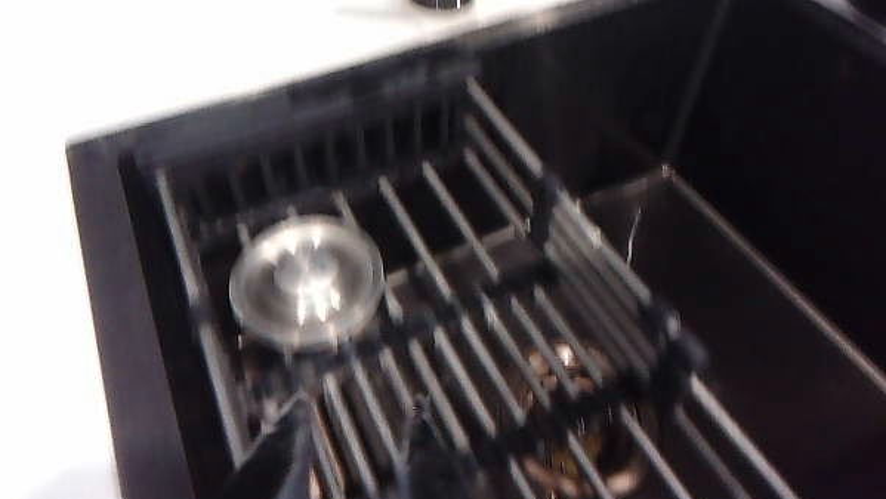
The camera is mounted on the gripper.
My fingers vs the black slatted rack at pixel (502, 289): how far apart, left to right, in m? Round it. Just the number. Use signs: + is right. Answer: 0.05
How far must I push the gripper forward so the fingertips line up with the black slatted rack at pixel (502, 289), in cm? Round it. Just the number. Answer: 24
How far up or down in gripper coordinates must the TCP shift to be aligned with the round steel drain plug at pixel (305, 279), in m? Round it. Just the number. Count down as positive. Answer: 0.16
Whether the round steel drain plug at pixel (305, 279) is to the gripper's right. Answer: No
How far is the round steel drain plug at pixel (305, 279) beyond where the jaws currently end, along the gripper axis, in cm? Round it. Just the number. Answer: 23
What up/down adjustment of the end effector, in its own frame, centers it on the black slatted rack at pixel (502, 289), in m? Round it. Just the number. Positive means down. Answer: 0.18
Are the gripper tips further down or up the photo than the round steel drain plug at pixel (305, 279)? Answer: Down
